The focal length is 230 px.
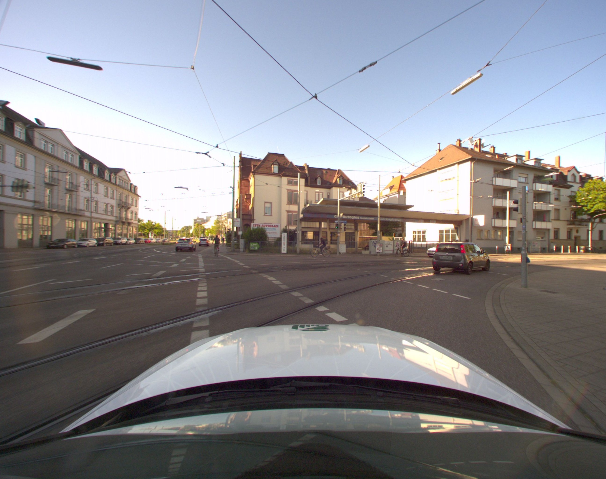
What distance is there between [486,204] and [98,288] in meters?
39.6

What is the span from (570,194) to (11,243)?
264 ft

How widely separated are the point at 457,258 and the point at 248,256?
14867mm

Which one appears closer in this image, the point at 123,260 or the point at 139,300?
the point at 139,300

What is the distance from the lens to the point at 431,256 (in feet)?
36.5

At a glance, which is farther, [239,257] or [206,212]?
[206,212]

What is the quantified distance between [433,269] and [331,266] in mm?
5197

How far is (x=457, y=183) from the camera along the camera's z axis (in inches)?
1247

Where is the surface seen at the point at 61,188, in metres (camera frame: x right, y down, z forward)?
(-39.48, -7.81, 36.48)

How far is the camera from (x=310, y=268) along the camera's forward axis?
38.8ft

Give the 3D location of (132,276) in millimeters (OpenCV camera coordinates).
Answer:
(-6743, 1460, 8737)

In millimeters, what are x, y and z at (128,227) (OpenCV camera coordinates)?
(-47556, -2774, 60177)

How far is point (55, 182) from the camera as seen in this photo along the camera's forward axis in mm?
35130

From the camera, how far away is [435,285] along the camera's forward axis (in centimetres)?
767

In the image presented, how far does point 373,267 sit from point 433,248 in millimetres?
3067

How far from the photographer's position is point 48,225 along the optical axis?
111 feet

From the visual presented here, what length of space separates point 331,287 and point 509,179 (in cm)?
3827

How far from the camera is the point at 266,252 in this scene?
77.5 ft

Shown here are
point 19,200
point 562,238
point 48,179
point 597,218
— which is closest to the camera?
point 19,200

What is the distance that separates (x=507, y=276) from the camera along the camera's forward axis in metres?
10.0

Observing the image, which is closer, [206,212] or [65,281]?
[65,281]

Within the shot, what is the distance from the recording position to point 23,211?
2967cm

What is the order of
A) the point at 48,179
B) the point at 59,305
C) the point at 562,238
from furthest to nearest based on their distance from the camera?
the point at 562,238 > the point at 48,179 > the point at 59,305
